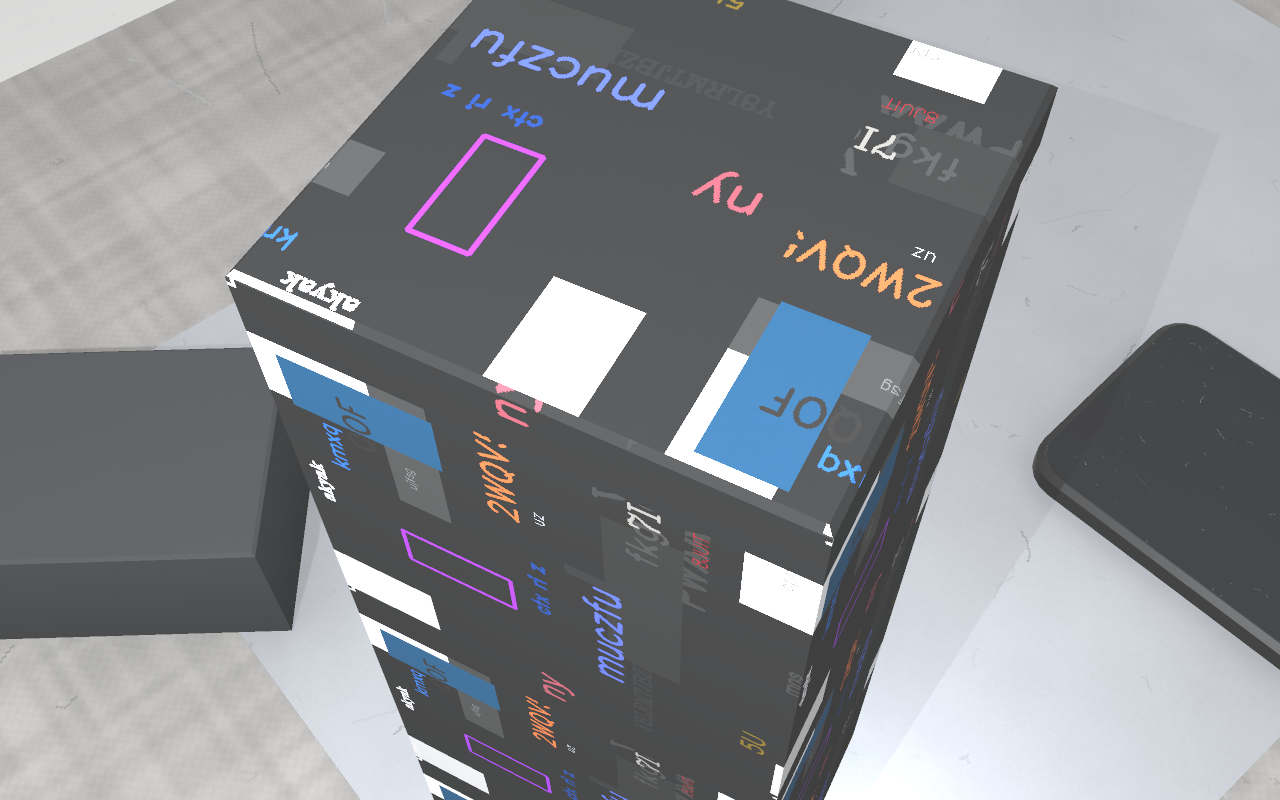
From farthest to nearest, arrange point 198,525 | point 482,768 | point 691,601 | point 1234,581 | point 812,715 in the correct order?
point 1234,581 > point 198,525 > point 482,768 > point 812,715 > point 691,601

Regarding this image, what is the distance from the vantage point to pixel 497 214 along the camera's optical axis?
142 mm

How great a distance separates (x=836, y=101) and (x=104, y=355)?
234 mm

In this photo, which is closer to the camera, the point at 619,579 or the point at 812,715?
the point at 619,579

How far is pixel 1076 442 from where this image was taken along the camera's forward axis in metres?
0.348

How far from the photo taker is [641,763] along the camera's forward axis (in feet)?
0.628

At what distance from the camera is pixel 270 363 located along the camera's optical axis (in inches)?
5.86

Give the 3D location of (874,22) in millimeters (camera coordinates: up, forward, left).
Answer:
(125, 454, -78)

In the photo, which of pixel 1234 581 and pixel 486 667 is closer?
pixel 486 667

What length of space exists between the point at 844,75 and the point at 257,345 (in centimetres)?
7.1

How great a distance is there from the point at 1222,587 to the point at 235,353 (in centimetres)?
24.2

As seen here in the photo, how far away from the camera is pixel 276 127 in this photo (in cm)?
42.9

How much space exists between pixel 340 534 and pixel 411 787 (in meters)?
0.146

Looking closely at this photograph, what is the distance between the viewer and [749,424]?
12.6cm

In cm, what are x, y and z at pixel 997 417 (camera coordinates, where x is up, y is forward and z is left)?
(-0.5, 36.3, -9.5)

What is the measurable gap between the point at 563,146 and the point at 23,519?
8.23 inches

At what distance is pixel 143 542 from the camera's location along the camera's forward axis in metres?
0.300

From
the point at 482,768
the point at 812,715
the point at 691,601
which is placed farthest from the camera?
the point at 482,768

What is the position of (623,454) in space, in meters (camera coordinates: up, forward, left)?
(-0.005, 0.127, 0.002)

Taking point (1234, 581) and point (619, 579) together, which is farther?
point (1234, 581)

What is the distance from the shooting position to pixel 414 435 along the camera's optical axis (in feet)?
0.477

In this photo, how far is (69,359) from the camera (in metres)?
0.329

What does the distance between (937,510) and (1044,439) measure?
0.034m
